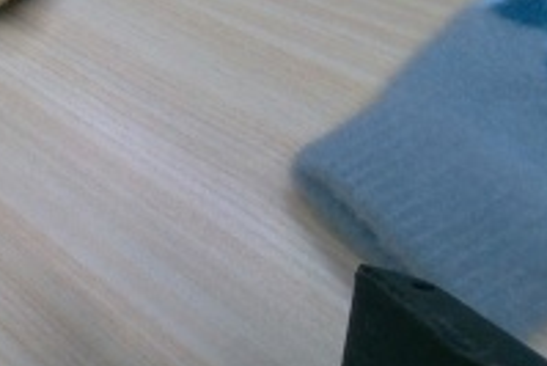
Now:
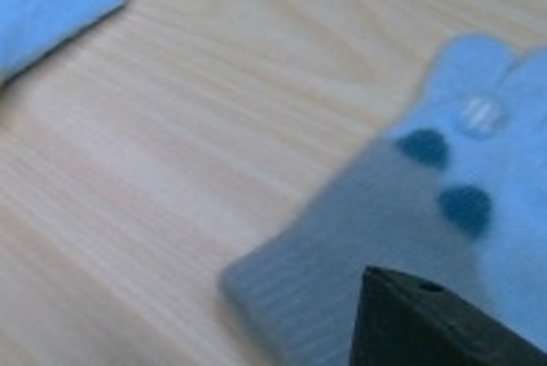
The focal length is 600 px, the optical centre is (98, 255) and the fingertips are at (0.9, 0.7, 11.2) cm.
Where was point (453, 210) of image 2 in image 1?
out of view
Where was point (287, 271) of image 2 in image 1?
[376, 144]
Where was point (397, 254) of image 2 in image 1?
[499, 128]
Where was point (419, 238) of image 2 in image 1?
[526, 107]
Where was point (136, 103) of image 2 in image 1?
out of view
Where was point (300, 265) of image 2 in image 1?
[392, 138]
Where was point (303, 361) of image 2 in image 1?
[402, 239]
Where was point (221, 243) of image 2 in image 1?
[288, 134]
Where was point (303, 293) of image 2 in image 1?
[398, 165]
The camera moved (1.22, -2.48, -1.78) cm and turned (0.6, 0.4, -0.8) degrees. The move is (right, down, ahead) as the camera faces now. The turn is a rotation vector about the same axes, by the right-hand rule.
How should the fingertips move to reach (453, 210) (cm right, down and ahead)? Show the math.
Match in image 1: out of view, so can't triangulate
Depth by eye: about 14.4 cm
Right of the camera = (x - centre x) * depth / focal length = (453 - 98) * 14.4 / 600 = 8.5 cm
Down from the camera = (y - centre y) * depth / focal length = (210 - 255) * 14.4 / 600 = -1.1 cm
Offset = (right, down, depth) - fingertips = (8.5, -1.1, 14.4) - (0.9, 0.7, 11.2) = (7.6, -1.8, 3.2) cm
Would closing now pinch that exact spot? no
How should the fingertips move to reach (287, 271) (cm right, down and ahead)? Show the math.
Match in image 1: (376, 144)
Lens distortion: small
Corrected for the turn = (376, 144) rotated by (-0.6, -0.4, 0.8) degrees = (372, 155)
Disparity in y = 155 - 271 = -116 px
Pixels from centre = 155 - 255 = -100 px
Depth = (focal length * move down - pixels from centre * move ahead) / disparity = (600 * (-2.48) - (-100) * (-1.78)) / (-116) = (-1488 - 178) / (-116) = -1666 / (-116) = 14.4 cm
Right of the camera = (x - centre x) * depth / focal length = (287 - 98) * 14.4 / 600 = 4.5 cm
Down from the camera = (y - centre y) * depth / focal length = (271 - 255) * 14.4 / 600 = 0.4 cm
Offset = (right, down, depth) - fingertips = (4.5, 0.4, 14.4) - (0.9, 0.7, 11.2) = (3.6, -0.3, 3.2) cm
Would closing now pinch that exact spot? no
